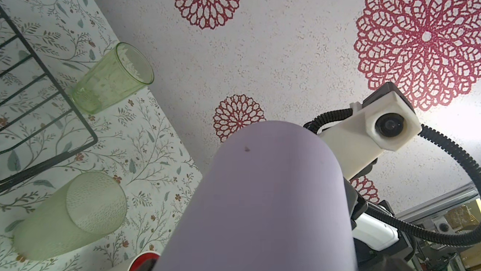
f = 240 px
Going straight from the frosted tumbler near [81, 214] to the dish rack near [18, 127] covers 20.8 cm.
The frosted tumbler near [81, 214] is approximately 6.7 cm in width.
